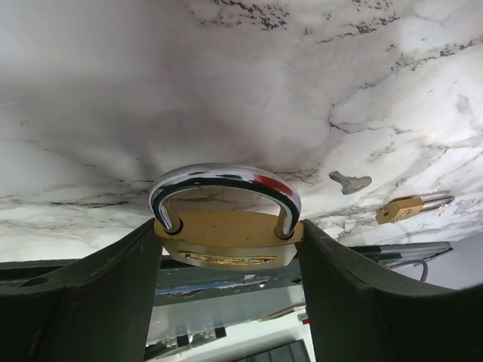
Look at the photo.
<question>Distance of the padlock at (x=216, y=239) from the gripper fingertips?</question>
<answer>Around 0.7 inches</answer>
